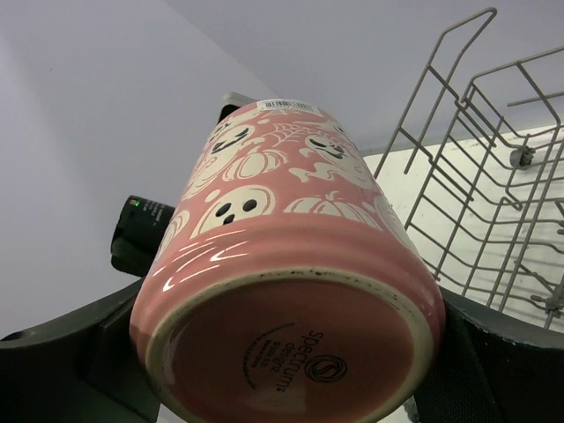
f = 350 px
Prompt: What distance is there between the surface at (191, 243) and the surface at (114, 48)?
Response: around 82.4 cm

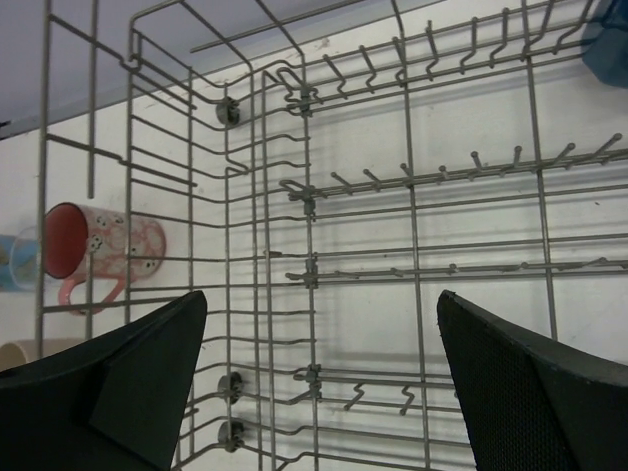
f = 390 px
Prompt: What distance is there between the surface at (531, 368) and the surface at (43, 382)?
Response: around 9.5 cm

